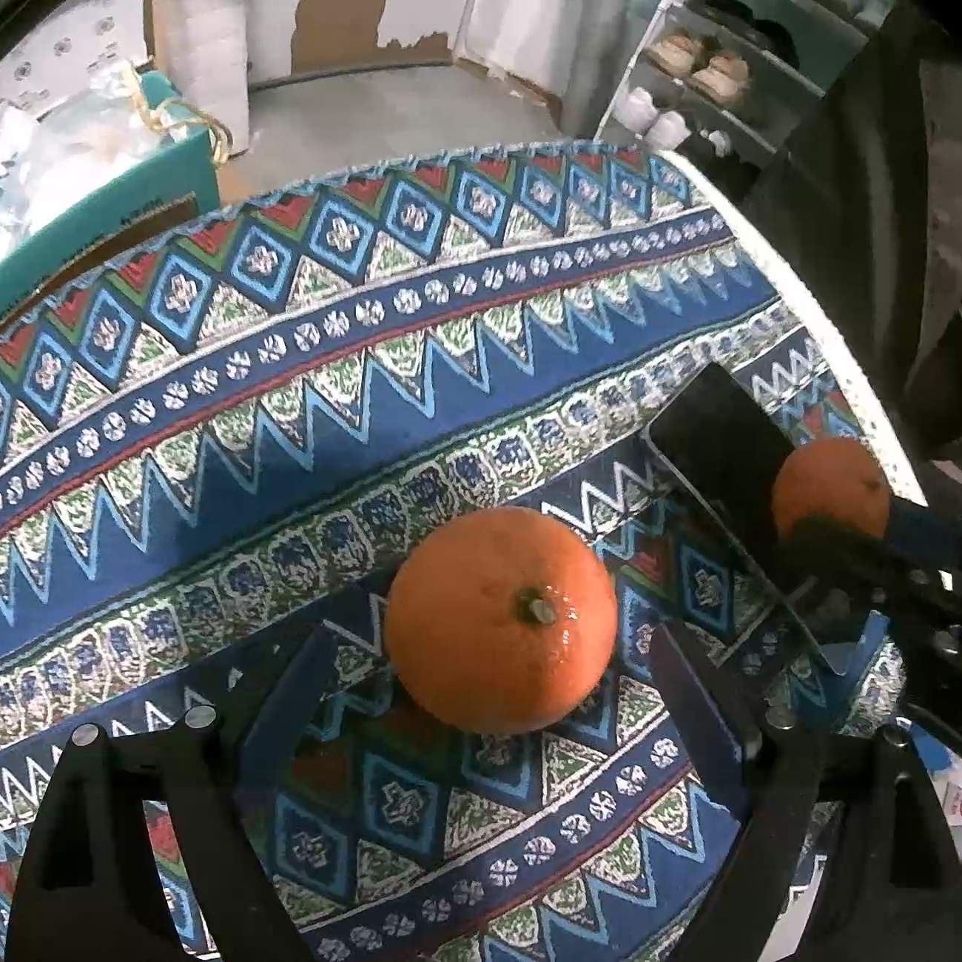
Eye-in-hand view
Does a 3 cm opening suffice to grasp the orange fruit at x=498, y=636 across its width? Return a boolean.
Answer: False
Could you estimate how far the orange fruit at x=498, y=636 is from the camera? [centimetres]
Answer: 9.9 cm.
